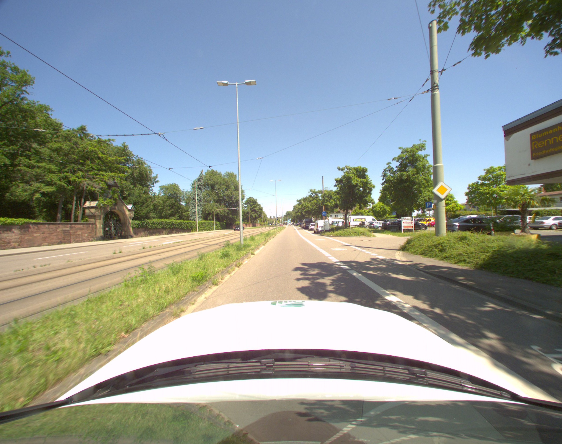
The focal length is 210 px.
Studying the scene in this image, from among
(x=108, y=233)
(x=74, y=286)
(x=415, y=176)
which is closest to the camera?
(x=74, y=286)

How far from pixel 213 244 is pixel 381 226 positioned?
85.3ft

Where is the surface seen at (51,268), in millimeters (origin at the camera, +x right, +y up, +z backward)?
(-9747, -1961, -8762)

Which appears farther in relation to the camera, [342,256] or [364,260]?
[342,256]

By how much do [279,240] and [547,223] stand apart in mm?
27969

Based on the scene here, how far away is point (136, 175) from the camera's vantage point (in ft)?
97.3

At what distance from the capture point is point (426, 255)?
872cm

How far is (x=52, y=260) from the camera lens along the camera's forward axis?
1113cm

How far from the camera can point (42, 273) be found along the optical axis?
25.6ft

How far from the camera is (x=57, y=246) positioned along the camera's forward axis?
16.9m

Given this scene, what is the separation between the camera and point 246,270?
269 inches

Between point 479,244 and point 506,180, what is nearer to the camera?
point 479,244

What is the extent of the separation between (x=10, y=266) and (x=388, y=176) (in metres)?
29.4

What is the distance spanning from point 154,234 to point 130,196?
6276 mm

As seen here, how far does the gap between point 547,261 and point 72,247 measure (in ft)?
83.2

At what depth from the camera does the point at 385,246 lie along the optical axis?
1296cm

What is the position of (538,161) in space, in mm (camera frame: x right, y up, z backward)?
(13592, 3144, -11276)

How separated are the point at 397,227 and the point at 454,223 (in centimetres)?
1179

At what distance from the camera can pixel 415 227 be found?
24.1 m

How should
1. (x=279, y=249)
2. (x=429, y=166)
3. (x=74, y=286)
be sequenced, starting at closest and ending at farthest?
(x=74, y=286) → (x=279, y=249) → (x=429, y=166)

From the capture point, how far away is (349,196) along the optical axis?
25299 mm

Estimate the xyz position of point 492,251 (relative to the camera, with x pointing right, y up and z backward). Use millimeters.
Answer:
(6227, -902, -6315)
